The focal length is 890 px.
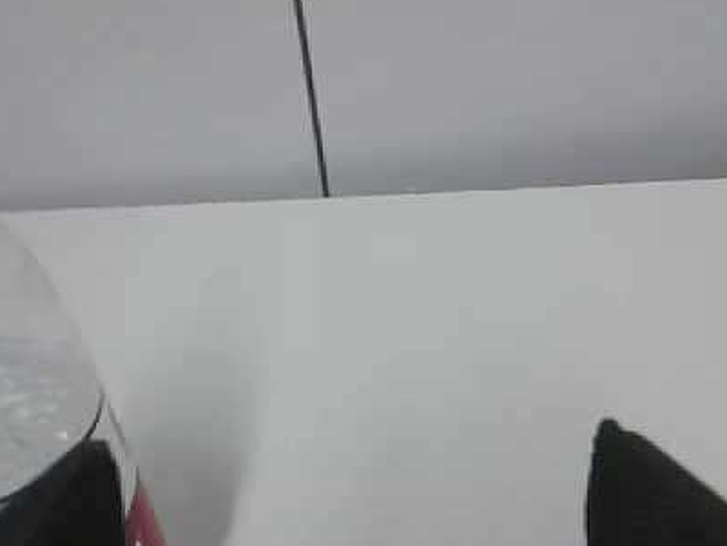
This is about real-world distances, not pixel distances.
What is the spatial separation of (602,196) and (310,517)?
0.857 ft

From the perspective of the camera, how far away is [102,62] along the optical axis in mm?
506

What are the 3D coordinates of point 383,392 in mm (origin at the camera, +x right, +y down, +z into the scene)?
(9, 55, 403)

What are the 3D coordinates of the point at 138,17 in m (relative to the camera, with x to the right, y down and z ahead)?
(-0.122, -0.138, 0.488)

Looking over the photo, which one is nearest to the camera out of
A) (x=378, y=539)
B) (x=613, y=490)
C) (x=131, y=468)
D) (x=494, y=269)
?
(x=613, y=490)

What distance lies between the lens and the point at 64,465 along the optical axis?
0.354 feet

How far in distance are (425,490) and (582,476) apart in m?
0.063

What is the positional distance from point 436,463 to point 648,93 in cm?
26.9

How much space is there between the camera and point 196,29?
19.35 inches

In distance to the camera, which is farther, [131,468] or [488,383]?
[488,383]

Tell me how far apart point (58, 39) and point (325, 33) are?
0.485ft

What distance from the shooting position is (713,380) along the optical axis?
389mm

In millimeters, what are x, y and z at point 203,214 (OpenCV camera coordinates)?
(-95, -34, 531)

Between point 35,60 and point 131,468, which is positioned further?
point 35,60

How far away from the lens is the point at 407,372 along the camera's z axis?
1.351 feet

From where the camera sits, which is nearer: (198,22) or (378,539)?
(378,539)

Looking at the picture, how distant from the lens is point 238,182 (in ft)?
1.817

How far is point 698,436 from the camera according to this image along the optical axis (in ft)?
1.199

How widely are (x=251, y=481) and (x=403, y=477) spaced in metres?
0.064

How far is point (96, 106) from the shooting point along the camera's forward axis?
1.719 feet

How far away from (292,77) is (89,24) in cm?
11.3

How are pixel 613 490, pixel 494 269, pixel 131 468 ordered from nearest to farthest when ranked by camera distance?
pixel 613 490
pixel 131 468
pixel 494 269

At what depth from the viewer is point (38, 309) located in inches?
8.64
